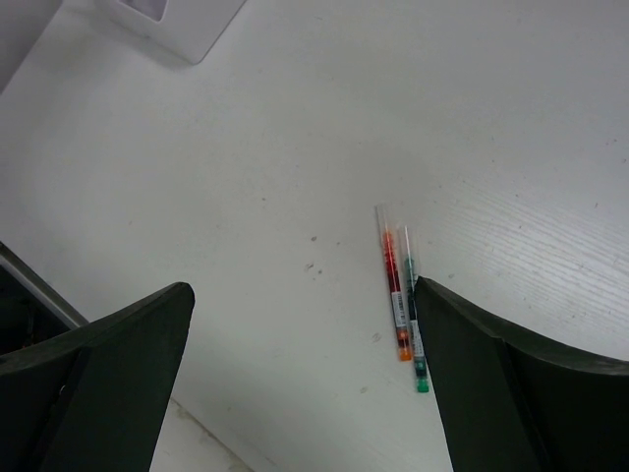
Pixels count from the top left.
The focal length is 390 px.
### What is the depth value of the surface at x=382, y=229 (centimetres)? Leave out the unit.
36

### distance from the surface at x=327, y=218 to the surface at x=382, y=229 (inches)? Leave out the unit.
2

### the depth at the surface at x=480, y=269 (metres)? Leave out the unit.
0.33

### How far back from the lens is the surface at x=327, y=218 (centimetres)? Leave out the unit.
38

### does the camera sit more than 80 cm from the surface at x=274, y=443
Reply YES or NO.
NO

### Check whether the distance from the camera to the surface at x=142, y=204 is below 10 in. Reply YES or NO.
NO

